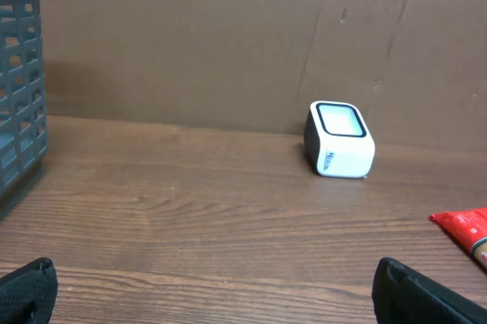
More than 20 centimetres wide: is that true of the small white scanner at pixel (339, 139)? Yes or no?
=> no
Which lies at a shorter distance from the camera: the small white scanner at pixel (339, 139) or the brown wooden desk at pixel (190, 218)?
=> the brown wooden desk
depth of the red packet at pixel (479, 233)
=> approximately 34.6 centimetres
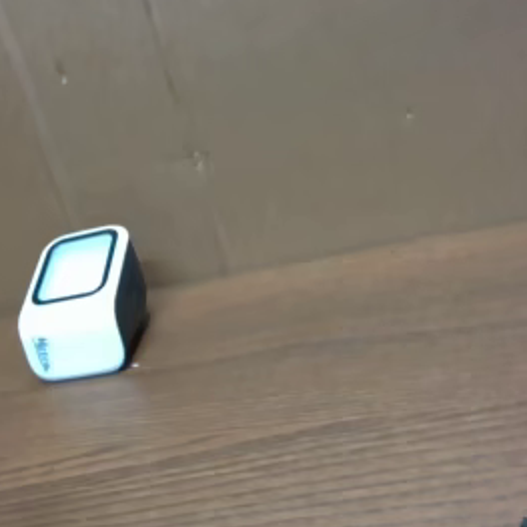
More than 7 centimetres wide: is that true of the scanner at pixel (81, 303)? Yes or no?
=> yes
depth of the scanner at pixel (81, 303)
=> approximately 53.1 centimetres
